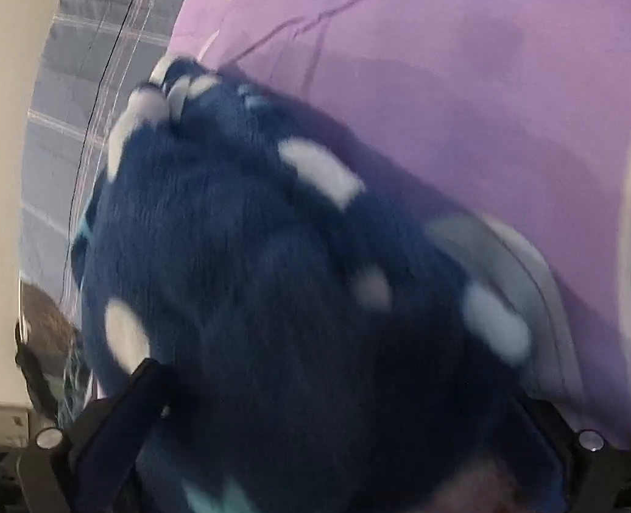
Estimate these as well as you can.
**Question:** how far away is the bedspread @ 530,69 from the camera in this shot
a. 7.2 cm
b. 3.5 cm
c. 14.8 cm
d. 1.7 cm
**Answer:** a

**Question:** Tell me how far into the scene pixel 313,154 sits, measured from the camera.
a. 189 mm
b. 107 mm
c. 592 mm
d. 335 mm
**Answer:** b

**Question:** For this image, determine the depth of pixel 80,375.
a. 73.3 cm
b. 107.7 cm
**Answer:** b

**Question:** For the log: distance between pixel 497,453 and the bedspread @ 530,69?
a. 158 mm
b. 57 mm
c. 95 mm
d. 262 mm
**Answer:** c

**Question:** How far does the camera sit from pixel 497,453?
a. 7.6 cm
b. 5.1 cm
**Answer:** a

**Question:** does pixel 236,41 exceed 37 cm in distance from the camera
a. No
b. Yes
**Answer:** a

